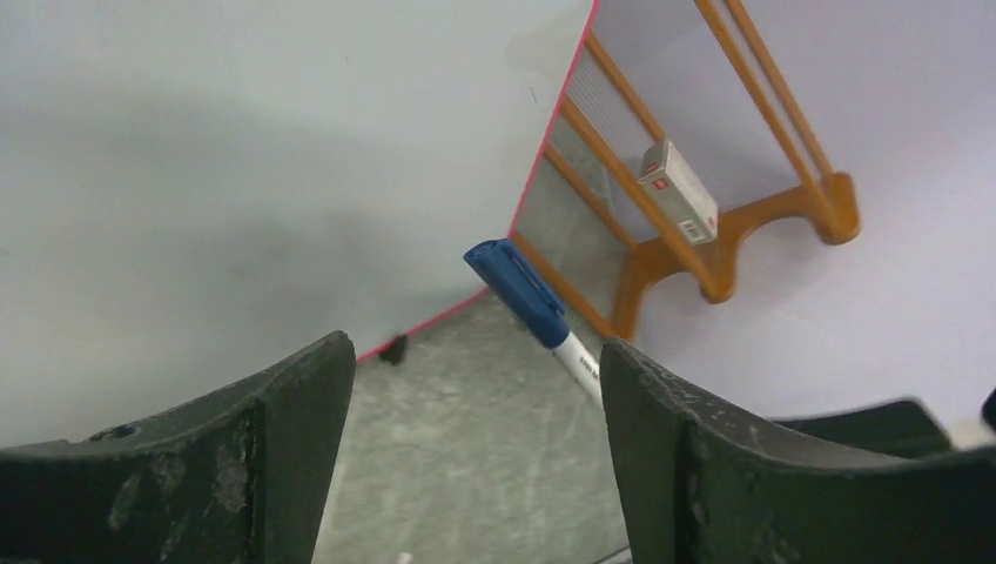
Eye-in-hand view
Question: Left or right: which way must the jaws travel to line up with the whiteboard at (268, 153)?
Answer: Left, as far as I can tell.

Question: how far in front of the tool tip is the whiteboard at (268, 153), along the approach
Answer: Approximately 111 mm.

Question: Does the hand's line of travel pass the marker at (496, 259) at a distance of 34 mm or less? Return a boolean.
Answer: true

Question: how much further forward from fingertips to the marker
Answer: 20 mm along the approach axis.

